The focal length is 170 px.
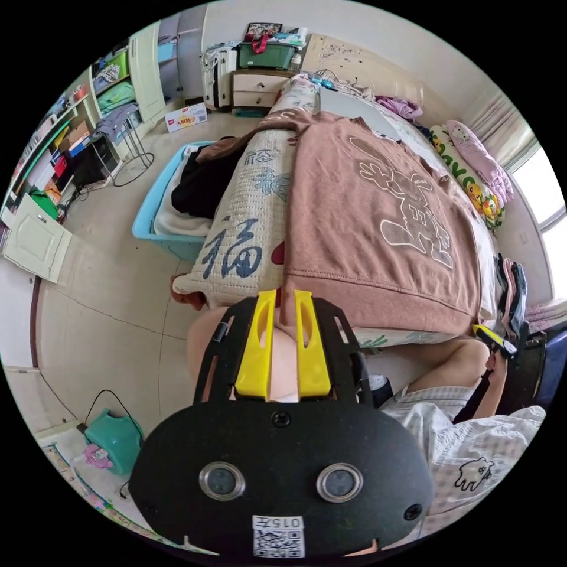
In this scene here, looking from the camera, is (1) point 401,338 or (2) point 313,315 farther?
(1) point 401,338

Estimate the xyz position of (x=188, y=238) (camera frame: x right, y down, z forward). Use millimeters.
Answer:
(-301, -155, 448)

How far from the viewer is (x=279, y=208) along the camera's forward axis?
0.843 feet

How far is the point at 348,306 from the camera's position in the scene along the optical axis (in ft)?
0.745

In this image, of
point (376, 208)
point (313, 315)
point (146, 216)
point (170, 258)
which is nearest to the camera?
point (313, 315)

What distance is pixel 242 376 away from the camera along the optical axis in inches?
2.56

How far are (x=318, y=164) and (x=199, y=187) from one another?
43.4cm

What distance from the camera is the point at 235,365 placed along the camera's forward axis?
0.227 feet

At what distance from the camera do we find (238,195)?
10.50 inches

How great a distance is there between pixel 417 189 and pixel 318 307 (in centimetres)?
58.0

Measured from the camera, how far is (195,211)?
0.501m

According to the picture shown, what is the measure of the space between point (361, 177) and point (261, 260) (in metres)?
0.314

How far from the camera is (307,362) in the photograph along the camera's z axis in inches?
2.82

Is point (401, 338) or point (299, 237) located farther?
point (401, 338)

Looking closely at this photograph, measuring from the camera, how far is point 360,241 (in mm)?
250

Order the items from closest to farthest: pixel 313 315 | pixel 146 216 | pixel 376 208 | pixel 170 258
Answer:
pixel 313 315, pixel 376 208, pixel 146 216, pixel 170 258

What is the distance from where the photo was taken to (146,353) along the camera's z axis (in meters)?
0.588

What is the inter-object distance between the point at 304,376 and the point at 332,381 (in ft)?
0.040

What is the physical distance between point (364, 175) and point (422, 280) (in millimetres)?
271

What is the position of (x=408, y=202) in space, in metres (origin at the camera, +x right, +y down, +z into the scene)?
(0.321, -0.225, 0.327)

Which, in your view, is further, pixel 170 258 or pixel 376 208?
pixel 170 258

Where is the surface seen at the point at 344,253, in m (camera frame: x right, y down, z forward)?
(0.089, -0.053, 0.237)

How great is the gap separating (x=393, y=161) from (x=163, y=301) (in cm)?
110.3
